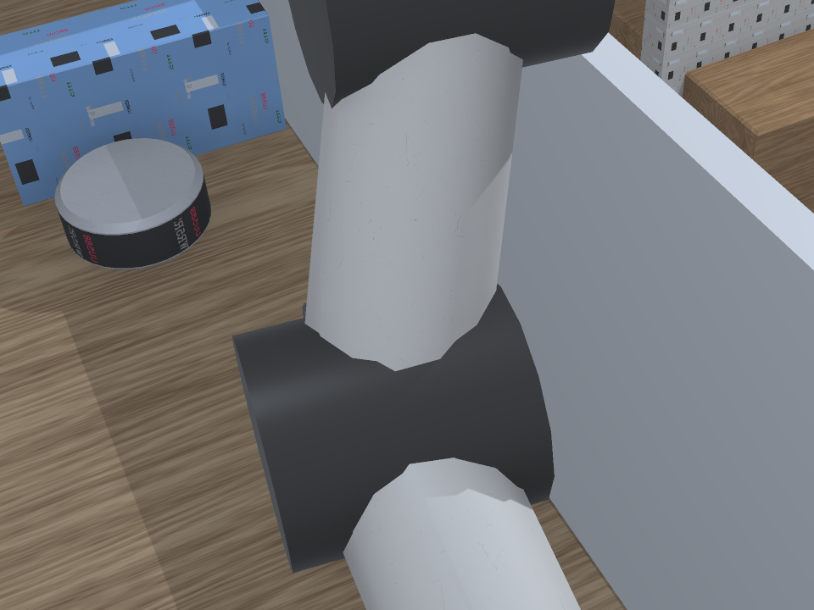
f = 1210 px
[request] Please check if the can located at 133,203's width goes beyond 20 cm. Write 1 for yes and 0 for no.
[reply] 0
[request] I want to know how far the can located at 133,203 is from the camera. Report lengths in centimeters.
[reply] 67.5
